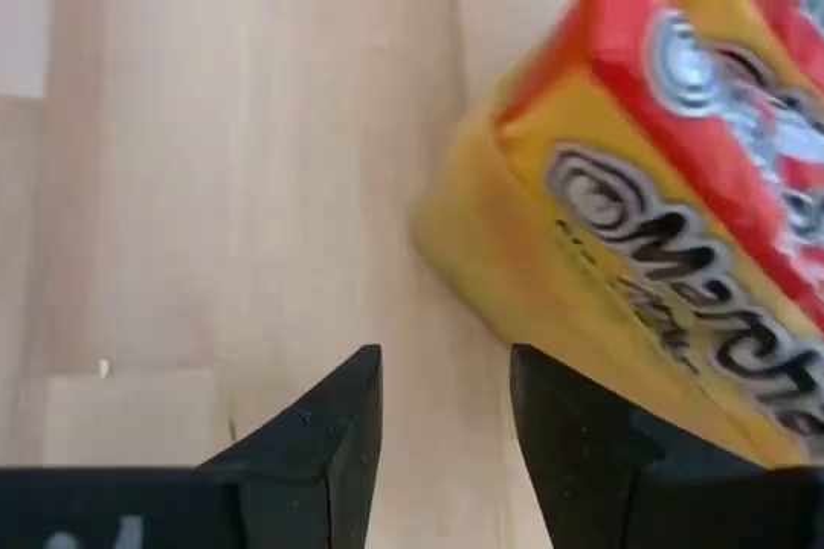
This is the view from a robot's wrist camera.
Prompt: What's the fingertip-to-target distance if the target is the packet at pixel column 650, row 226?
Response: Around 5.2cm, I'd say.

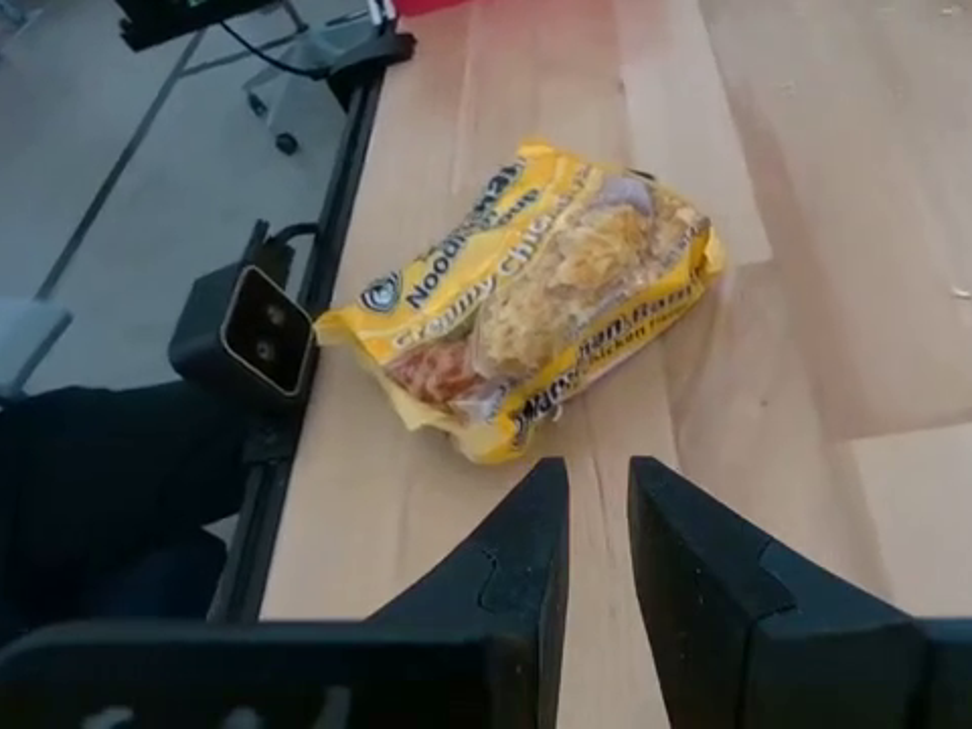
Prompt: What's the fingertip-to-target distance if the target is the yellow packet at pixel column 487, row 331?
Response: Around 11.6cm, I'd say.

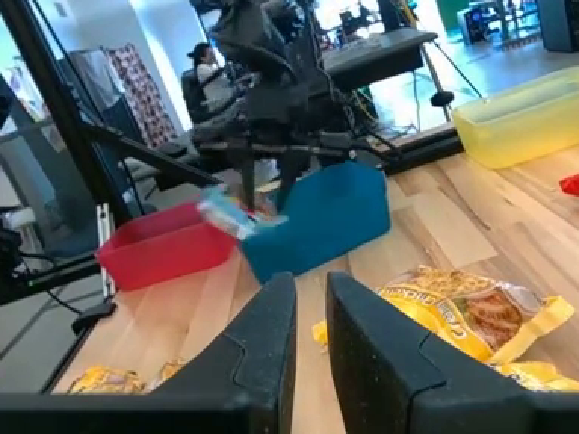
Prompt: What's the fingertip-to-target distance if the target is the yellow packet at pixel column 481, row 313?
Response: Around 25.0cm, I'd say.

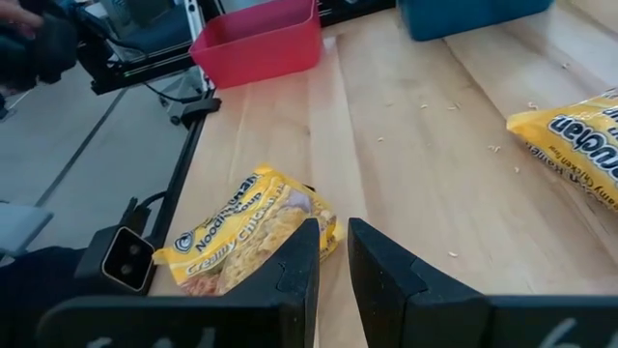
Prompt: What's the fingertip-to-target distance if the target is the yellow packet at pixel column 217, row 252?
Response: Around 15.1cm, I'd say.

